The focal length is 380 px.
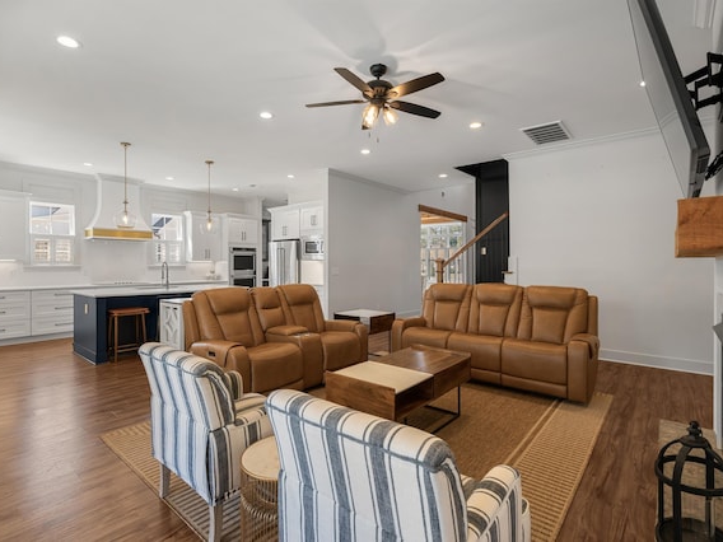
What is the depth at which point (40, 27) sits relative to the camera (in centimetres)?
250

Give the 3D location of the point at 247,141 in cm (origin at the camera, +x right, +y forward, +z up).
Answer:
(-151, 495, 170)

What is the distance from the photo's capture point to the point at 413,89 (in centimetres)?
295

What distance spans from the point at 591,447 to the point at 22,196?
8.18 meters

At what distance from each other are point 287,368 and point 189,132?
316 centimetres

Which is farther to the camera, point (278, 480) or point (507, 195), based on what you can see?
point (507, 195)

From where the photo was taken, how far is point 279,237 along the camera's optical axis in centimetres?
761

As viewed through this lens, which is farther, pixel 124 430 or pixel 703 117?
pixel 703 117

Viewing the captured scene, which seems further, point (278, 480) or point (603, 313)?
point (603, 313)

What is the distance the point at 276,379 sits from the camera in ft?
11.0

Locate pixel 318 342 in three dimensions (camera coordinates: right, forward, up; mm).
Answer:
(-439, 3834, -731)

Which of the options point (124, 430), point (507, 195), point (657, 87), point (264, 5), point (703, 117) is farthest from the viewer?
point (507, 195)

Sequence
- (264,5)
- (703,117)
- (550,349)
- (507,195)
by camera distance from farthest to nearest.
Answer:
(507,195) > (703,117) > (550,349) > (264,5)

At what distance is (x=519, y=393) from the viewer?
12.3ft

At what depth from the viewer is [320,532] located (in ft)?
3.73

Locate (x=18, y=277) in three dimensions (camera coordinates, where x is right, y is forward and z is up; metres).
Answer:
(-5.69, 6.08, -0.12)

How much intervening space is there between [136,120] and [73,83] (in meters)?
0.89

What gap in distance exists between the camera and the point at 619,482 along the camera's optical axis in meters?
2.25

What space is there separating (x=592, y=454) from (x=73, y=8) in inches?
174

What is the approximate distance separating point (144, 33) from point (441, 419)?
143 inches

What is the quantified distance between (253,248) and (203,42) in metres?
6.53

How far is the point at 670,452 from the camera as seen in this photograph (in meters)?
2.60

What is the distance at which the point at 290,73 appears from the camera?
319 cm
